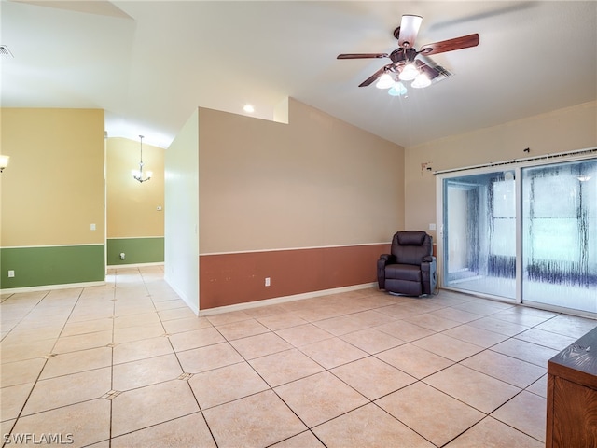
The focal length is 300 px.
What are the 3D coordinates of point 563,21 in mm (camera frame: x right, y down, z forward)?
(2297, -1748, 2582)

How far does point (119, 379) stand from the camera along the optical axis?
2.39 m

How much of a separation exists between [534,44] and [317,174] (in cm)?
299

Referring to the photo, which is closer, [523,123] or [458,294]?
[523,123]

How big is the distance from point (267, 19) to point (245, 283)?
10.4 ft

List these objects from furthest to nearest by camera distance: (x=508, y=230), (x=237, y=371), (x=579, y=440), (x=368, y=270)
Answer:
(x=368, y=270) > (x=508, y=230) > (x=237, y=371) > (x=579, y=440)

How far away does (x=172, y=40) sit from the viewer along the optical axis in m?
3.40

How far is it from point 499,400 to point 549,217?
10.8 feet

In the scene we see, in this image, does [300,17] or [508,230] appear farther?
[508,230]

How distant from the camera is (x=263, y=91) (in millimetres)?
4508

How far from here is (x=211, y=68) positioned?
3.93m

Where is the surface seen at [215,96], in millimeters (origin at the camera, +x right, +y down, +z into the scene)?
(-1347, -2054, 4812)

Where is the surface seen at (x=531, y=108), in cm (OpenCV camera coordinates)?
(315, -156, 404)

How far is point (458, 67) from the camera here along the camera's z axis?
3350mm

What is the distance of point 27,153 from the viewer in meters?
5.27

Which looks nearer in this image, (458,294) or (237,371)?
(237,371)

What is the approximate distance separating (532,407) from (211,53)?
448 centimetres

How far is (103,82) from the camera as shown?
458 centimetres

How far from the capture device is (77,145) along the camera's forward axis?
566 cm

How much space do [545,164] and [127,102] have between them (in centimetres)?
684

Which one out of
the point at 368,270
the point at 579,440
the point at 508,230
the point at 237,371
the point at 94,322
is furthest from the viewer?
the point at 368,270

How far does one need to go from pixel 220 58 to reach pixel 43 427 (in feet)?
12.5

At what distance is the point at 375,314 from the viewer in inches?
158
